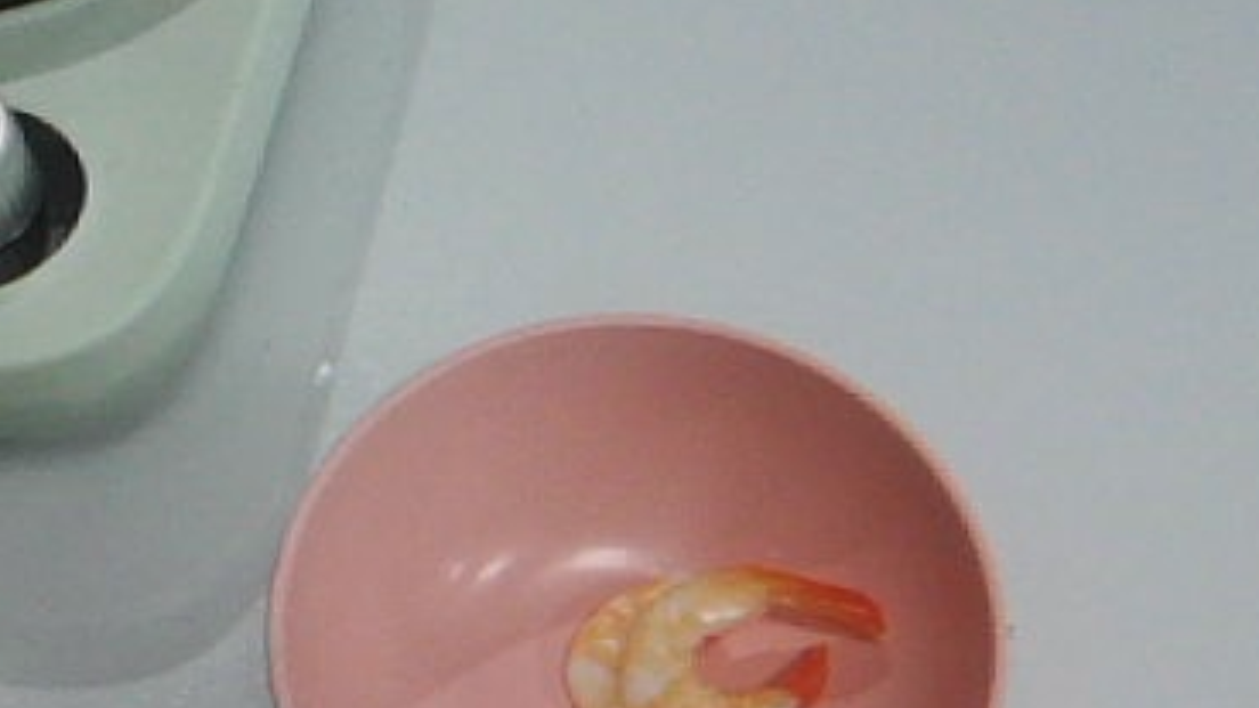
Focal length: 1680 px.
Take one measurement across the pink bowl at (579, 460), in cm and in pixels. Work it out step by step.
Real size ≈ 13.3 cm
Opposite edges: (271, 644), (1000, 644)
Apparent size = 1000 − 271 = 729 px
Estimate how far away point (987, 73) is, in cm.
44.8
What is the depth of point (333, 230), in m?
0.42
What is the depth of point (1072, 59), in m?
0.45
